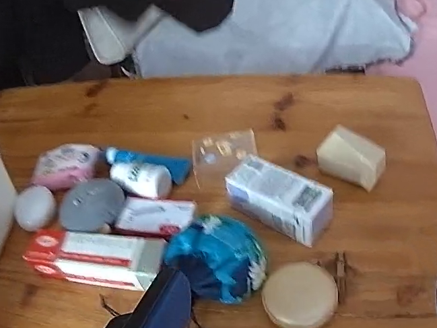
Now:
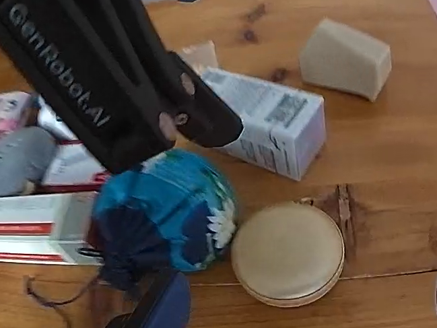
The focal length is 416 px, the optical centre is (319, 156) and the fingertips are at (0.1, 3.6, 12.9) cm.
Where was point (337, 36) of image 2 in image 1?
[346, 141]
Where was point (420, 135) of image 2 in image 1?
[401, 218]
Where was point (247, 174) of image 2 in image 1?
[275, 239]
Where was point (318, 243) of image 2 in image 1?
[320, 290]
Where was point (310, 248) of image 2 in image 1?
[314, 293]
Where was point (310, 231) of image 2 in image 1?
[315, 281]
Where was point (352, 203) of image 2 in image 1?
[346, 265]
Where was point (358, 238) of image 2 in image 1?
[348, 289]
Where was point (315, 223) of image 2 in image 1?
[319, 276]
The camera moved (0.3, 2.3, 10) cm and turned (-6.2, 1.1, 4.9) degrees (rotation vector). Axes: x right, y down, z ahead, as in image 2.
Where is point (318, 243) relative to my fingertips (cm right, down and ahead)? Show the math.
Match in image 1: (320, 290)
Lens distortion: small
Corrected for the turn = (320, 290) rotated by (6.2, -1.1, -4.9) degrees = (321, 242)
Parallax in x = 321 - 318 = 3 px, too small to triangulate
Estimated depth ≈ 19.3 cm
Right of the camera = (x - centre x) × depth / focal length = (318 - 319) × 19.3 / 416 = 0.0 cm
Down from the camera = (y - centre y) × depth / focal length = (243 - 156) × 19.3 / 416 = 4.0 cm
From the fingertips = (right, down, depth) - fingertips = (0.0, 4.0, 19.3) - (0.1, 3.6, 12.9) = (-0.1, 0.4, 6.4) cm
Would the fingertips close on that exact spot? no
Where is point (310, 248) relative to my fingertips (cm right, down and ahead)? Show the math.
Match in image 1: (314, 293)
Lens distortion: small
Corrected for the turn = (314, 293) rotated by (6.2, -1.1, -4.9) degrees = (316, 245)
Parallax in x = 316 - 310 = 6 px, too small to triangulate
Estimated depth ≈ 19.1 cm
Right of the camera = (x - centre x) × depth / focal length = (310 - 319) × 19.1 / 416 = -0.4 cm
Down from the camera = (y - centre y) × depth / focal length = (248 - 156) × 19.1 / 416 = 4.2 cm
From the fingertips = (right, down, depth) - fingertips = (-0.4, 4.2, 19.1) - (0.1, 3.6, 12.9) = (-0.5, 0.6, 6.2) cm
Would the fingertips close on that exact spot? no
